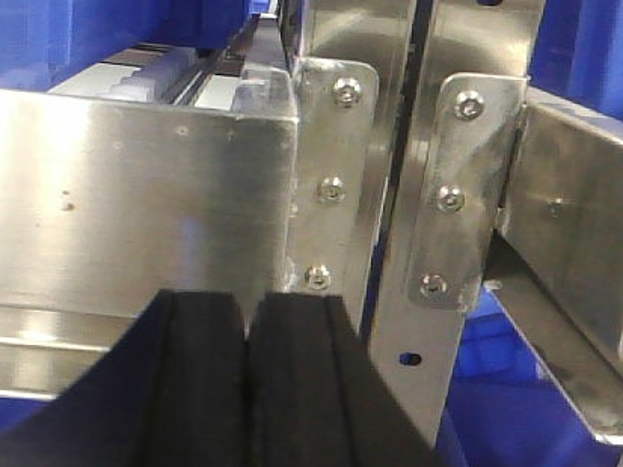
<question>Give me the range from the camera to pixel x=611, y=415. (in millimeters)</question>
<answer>Roughly 291 millimeters from the viewpoint.</answer>
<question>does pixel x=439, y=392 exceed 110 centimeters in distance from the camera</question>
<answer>no</answer>
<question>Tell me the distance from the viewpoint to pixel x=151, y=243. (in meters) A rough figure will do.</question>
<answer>Depth: 0.23 meters.</answer>
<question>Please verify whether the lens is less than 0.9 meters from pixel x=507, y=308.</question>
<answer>yes</answer>
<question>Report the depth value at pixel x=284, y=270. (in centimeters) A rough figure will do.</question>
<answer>Around 26 centimeters.</answer>
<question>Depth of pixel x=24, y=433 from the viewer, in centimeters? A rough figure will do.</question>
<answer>About 7 centimeters from the camera.</answer>
